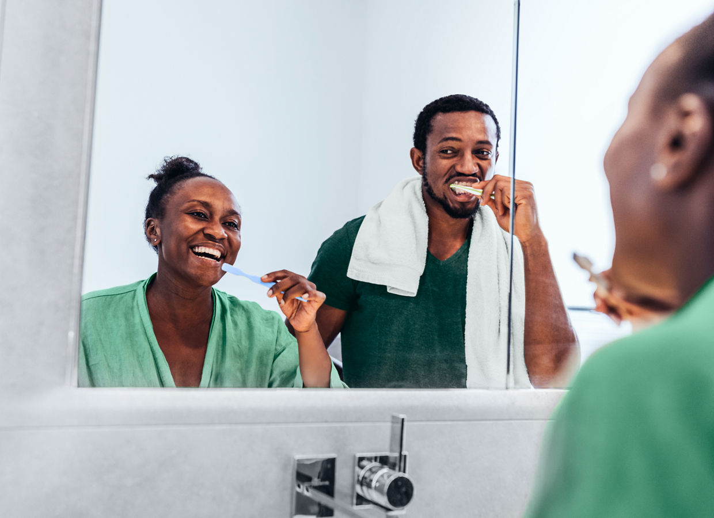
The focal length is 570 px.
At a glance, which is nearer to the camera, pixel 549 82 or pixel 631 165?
pixel 631 165

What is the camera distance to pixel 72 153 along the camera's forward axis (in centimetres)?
72

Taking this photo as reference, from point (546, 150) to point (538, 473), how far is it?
1.01 meters

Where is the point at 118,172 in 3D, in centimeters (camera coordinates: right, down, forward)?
(-32, -12, 76)

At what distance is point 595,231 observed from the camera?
1159 mm

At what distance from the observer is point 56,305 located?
704 mm

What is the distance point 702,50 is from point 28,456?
0.80 meters

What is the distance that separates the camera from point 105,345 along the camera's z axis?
0.76 m

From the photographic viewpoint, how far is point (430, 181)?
1005 millimetres

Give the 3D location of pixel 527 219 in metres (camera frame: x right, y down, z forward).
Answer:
(0.33, -0.08, 1.11)

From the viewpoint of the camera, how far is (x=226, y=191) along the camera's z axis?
823 millimetres

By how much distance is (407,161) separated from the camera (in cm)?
98

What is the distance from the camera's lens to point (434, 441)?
893mm

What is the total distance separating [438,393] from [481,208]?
36 cm

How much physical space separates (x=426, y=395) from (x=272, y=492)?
0.92 ft

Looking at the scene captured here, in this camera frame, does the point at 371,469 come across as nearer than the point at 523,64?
Yes

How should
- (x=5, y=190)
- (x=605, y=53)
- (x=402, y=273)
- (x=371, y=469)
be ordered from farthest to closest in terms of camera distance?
(x=605, y=53)
(x=402, y=273)
(x=371, y=469)
(x=5, y=190)

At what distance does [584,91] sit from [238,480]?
98 centimetres

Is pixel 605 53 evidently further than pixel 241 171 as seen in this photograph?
Yes

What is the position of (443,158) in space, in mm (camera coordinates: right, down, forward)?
(153, -178, 1009)

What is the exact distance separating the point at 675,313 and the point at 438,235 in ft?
2.66

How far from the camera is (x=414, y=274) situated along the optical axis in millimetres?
994

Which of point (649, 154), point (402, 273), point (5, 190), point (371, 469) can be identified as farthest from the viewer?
point (402, 273)
